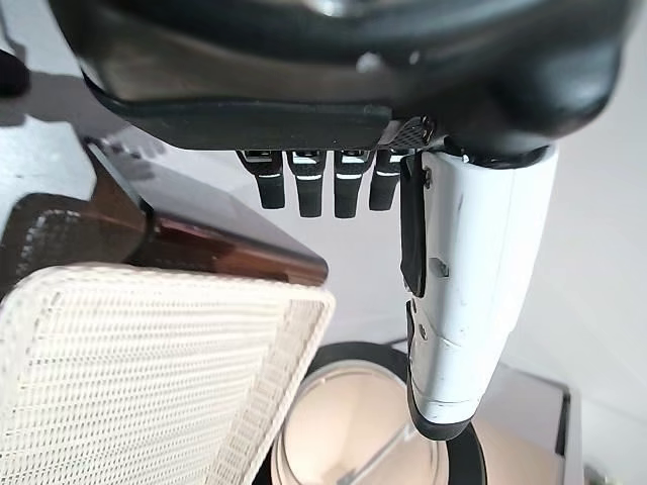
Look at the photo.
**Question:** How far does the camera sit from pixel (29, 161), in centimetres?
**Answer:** Estimated at 48.4 cm.

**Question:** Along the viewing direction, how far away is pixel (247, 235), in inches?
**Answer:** Roughly 15.1 in.

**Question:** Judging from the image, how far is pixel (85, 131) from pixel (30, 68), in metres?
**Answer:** Straight line: 0.102 m.

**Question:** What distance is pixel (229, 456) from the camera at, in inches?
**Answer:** The camera is 17.5 in from pixel (229, 456).

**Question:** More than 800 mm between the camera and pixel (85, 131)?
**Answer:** no

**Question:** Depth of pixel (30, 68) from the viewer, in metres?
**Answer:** Somewhere near 0.468 m.

